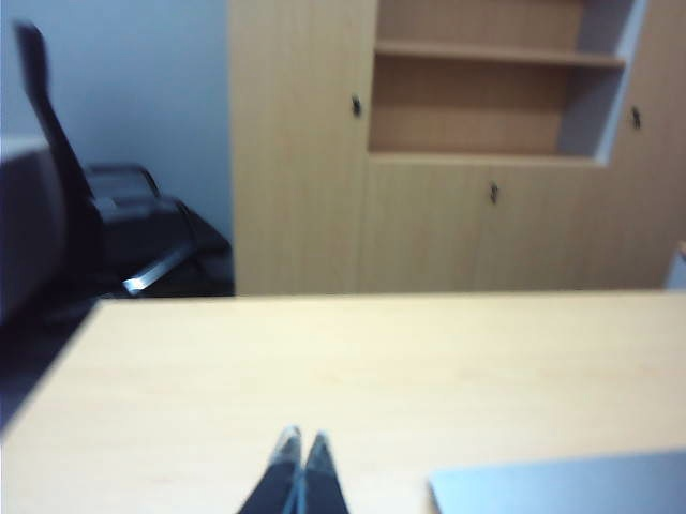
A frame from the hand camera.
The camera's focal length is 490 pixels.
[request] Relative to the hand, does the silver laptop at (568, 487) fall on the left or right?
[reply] That's right.
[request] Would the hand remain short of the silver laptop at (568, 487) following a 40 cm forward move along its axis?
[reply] no
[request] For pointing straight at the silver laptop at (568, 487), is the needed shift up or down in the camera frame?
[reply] Down, in its own frame.
